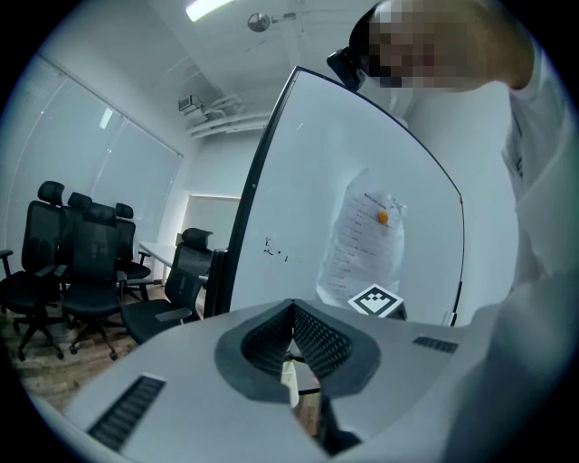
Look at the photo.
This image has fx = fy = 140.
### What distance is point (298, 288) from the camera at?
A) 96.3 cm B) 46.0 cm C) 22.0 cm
C

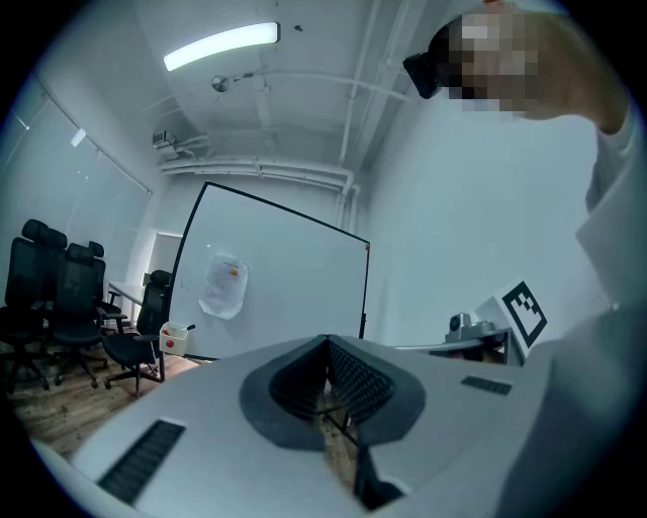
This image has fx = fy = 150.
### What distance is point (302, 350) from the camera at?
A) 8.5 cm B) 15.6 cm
A

